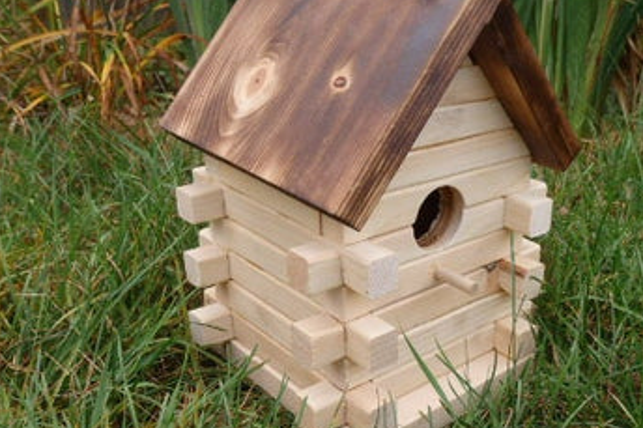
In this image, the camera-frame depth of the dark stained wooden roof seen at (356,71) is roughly 69cm.
